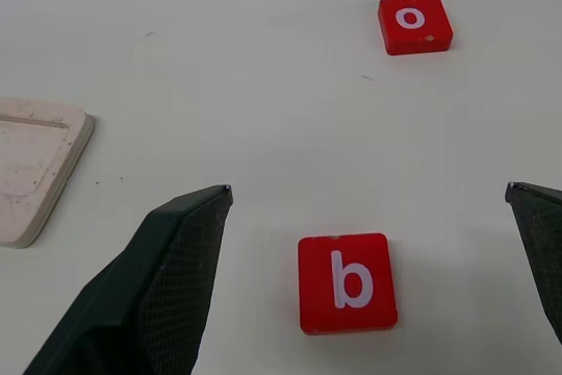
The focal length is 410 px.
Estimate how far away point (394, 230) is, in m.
0.149
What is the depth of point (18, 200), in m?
0.153
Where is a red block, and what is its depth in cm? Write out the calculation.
Pixel: (414, 24)
Edges: (380, 27), (449, 21)
Span in pixels = √((449 − 380)² + (27 − 21)²) = 69 px
Real span ≈ 3.2 cm
Distance from the camera = focal length × real span / span in pixels = 410 × 3.2 / 69 = 19.0 cm
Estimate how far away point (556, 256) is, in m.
0.083
